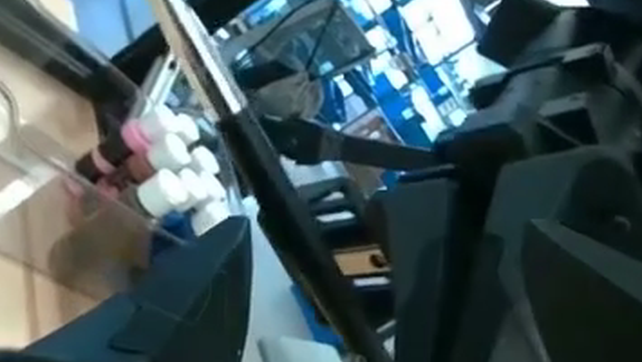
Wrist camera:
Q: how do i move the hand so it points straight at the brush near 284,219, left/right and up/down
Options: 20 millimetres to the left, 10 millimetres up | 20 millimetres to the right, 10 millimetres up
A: 20 millimetres to the left, 10 millimetres up
